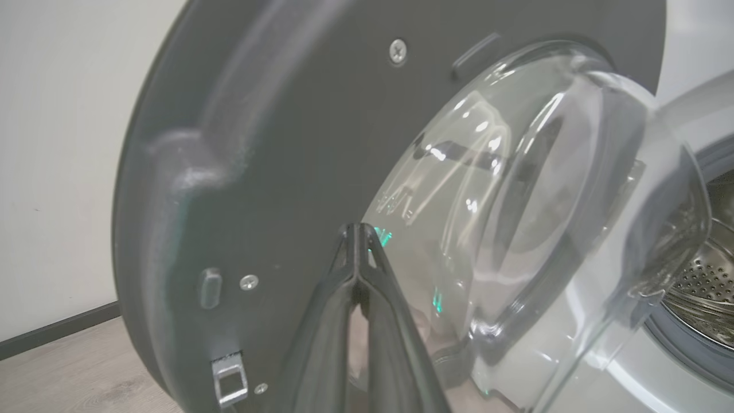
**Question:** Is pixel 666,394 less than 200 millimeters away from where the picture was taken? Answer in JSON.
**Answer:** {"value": false}

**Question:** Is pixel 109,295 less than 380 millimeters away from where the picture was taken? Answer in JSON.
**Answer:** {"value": false}

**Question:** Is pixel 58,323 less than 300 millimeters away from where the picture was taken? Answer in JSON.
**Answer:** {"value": false}

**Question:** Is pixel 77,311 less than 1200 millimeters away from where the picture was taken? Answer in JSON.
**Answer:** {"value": true}

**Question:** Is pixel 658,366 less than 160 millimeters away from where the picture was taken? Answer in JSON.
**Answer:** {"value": false}

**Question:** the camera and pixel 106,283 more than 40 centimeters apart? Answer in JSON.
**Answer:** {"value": true}

